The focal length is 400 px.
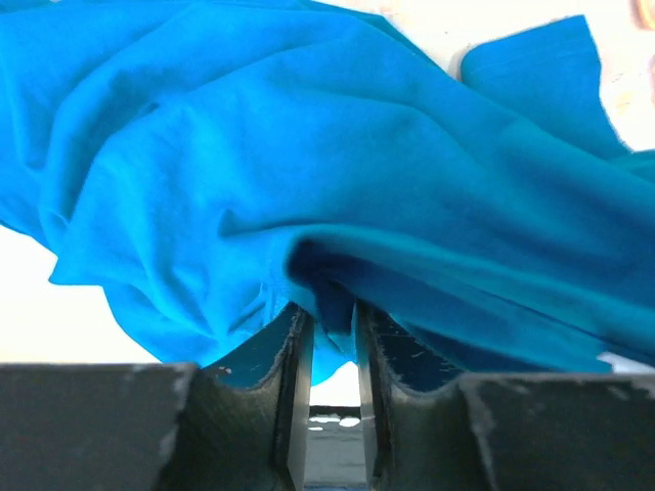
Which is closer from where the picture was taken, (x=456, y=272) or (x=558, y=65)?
(x=456, y=272)

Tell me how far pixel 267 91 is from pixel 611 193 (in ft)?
0.523

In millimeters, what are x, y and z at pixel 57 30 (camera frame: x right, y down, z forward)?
(-119, -94, 172)

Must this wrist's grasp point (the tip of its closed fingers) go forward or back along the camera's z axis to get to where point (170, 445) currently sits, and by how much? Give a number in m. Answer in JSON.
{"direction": "back", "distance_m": 0.114}

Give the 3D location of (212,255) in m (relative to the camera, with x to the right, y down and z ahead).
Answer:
(-0.056, 0.004, 0.185)

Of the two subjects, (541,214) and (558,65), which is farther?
(558,65)

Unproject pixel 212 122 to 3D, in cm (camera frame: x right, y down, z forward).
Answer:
(-4.9, -5.0, 16.2)

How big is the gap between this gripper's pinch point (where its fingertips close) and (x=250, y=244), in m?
0.053

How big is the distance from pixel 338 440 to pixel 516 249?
18.6 cm

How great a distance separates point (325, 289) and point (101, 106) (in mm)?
126

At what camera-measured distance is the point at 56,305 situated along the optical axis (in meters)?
0.246

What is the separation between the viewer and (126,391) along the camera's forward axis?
3.8 centimetres

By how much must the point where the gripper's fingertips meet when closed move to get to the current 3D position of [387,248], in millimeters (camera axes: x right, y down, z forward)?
(21, -18, 13)

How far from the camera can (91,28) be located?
17.3 centimetres

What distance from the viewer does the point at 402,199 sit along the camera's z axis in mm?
173

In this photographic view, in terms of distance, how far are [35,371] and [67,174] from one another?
177 mm

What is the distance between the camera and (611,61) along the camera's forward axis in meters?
0.218

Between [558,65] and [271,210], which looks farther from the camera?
[558,65]

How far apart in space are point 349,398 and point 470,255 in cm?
14.7

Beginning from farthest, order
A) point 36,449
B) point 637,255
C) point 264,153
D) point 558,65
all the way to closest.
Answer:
point 558,65, point 637,255, point 264,153, point 36,449

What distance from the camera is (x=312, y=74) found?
0.166 m

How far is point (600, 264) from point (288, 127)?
159mm

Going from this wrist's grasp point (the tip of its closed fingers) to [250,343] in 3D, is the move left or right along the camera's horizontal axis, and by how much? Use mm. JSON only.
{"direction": "left", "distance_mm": 21}

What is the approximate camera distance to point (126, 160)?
0.166 m

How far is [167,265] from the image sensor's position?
0.184 meters

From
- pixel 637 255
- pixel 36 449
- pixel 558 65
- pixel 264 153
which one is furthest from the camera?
pixel 558 65

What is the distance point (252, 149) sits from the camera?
6.53 inches
